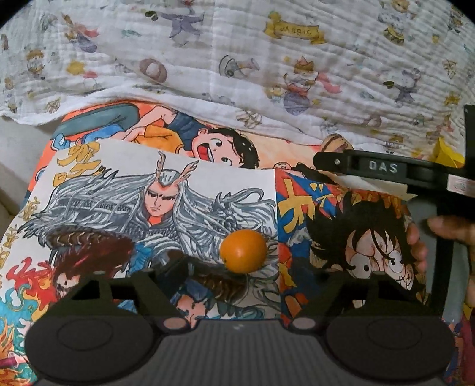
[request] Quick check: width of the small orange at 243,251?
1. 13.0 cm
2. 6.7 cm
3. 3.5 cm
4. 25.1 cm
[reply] 3
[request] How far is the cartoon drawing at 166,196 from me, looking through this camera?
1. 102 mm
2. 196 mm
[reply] 2
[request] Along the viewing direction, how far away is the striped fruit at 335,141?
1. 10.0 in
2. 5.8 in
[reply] 1
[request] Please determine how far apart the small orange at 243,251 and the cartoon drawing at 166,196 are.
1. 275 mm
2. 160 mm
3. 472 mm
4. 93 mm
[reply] 4
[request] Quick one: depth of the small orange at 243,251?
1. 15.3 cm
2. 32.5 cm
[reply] 1
